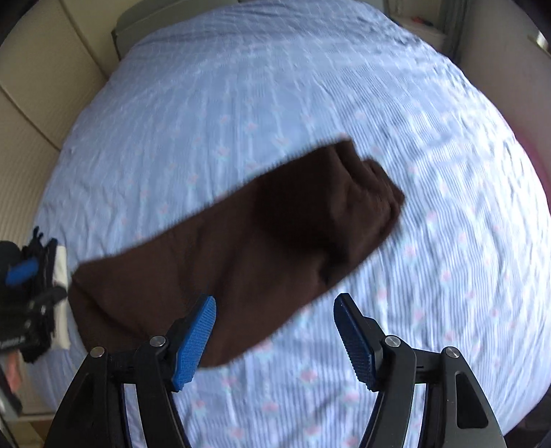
distance from camera to the spot at column 309, row 387: 220 mm
distance from camera to the spot at column 320, row 193: 227 mm
distance from camera to the spot at column 405, row 205: 288 mm
distance from camera to the spot at column 409, row 200: 289 mm
distance from camera to the spot at column 312, row 352: 237 mm
distance from camera to the spot at column 414, row 254: 261 mm
